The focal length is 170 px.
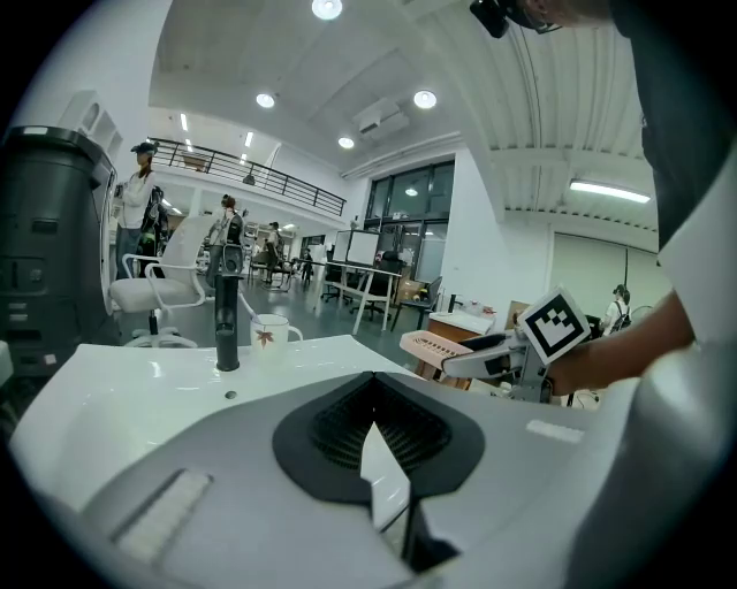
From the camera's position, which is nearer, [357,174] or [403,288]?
[403,288]

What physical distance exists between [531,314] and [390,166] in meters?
6.28

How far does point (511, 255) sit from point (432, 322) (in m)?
3.10

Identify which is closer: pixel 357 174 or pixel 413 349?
pixel 413 349

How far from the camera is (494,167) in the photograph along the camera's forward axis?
71.22 inches

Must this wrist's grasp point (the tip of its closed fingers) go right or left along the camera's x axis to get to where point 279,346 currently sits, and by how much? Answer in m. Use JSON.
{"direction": "left", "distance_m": 0.182}

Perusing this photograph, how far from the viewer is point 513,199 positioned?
247.1 centimetres

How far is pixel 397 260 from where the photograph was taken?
270.2 centimetres

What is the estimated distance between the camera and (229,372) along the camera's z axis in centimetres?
25.5

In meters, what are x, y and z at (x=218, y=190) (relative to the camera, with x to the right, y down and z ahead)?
(-4.107, -2.744, 3.447)

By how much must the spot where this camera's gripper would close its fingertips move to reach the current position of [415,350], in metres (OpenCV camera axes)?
(0.069, 0.046, 0.169)

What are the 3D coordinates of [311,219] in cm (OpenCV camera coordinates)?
(-197.0, -245.5, 553.2)

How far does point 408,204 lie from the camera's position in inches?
196.64

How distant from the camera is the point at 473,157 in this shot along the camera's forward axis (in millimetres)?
1571

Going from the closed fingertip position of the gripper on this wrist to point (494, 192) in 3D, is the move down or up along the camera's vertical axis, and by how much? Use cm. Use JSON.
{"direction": "up", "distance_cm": 159.9}

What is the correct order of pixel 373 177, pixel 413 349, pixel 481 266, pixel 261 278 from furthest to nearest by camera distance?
pixel 373 177
pixel 261 278
pixel 481 266
pixel 413 349

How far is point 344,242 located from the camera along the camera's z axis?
2182mm

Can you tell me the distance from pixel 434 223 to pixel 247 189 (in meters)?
5.39

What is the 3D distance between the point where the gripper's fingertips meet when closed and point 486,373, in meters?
0.17

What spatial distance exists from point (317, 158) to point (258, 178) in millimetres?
2233

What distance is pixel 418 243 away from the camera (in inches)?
184.51

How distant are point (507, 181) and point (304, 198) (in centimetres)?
559.2

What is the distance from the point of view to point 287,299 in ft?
8.97

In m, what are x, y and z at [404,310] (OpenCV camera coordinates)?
(0.770, 0.416, 3.727)

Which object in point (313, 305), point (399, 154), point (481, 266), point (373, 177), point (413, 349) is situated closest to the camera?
point (413, 349)

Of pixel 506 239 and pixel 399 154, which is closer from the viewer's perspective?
pixel 506 239

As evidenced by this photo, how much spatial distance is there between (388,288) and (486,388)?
1568mm
